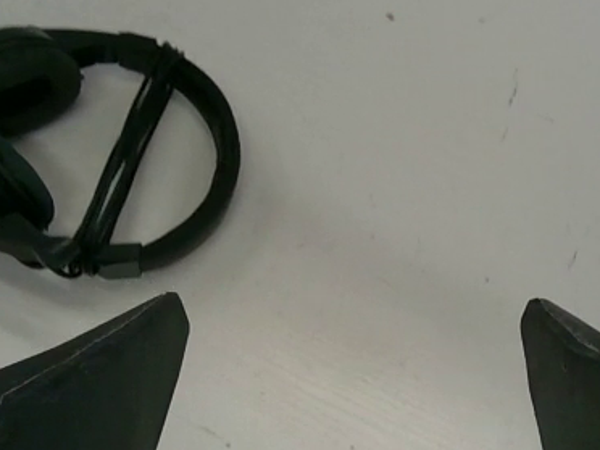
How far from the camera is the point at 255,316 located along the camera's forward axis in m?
0.401

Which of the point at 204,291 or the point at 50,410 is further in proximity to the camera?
the point at 204,291

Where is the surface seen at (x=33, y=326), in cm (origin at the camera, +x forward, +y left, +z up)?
(39.6, 15.8, -6.1)

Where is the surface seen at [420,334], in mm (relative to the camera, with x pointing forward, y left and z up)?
(399, -78, -71)

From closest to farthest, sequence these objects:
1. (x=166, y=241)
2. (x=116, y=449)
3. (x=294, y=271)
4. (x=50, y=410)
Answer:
(x=50, y=410)
(x=116, y=449)
(x=166, y=241)
(x=294, y=271)

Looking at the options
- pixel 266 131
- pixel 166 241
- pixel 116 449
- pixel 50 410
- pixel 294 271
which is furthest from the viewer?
pixel 266 131

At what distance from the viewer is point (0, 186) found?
0.358 metres

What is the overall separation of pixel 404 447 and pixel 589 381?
11.55 inches

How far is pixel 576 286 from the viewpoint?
1.356 feet

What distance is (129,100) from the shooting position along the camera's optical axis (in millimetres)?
452

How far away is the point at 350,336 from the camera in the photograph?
398 millimetres

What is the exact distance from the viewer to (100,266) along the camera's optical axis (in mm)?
369

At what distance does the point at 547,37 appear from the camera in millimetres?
486

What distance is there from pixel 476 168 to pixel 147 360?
1.162ft

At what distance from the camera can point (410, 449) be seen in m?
0.374

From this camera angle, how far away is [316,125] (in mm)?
451

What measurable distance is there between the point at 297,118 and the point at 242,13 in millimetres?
96

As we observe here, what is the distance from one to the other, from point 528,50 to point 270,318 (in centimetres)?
28.9

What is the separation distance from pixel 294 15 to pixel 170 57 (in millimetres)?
105

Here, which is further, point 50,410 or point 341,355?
point 341,355

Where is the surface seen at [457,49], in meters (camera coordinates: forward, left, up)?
(0.479, -0.121, 0.135)

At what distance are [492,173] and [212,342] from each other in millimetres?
225
